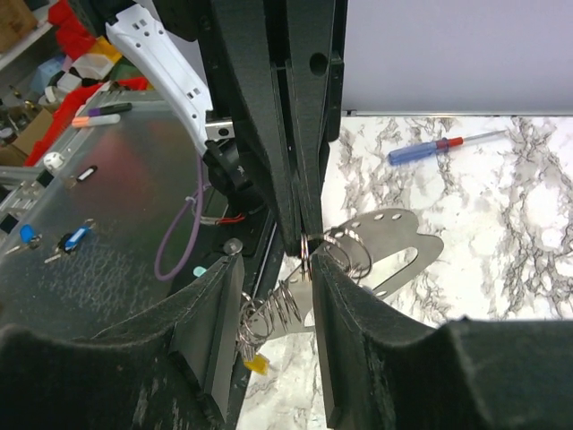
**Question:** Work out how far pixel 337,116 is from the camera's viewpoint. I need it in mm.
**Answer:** about 202mm

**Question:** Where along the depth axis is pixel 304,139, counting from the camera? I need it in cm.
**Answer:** about 15.0cm

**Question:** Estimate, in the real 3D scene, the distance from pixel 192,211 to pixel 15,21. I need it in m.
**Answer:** about 2.085m

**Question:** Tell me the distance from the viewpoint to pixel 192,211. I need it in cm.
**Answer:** about 59.4cm

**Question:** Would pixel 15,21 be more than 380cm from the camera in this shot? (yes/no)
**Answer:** no

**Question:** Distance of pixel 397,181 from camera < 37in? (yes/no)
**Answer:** yes

